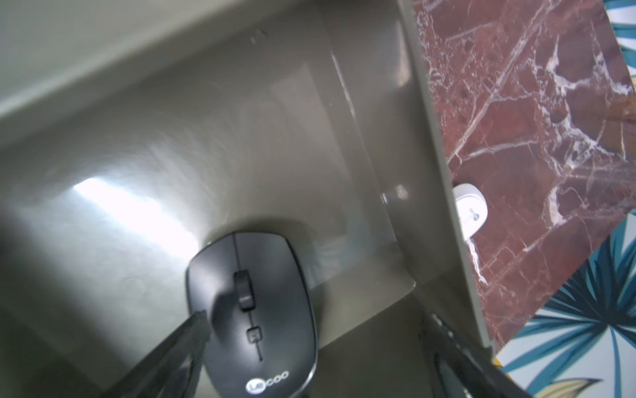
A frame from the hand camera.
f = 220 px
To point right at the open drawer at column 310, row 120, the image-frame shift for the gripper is up.
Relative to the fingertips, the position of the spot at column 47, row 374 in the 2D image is lower.
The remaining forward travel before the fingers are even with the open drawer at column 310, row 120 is 6 centimetres.
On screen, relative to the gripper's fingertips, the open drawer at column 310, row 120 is higher.
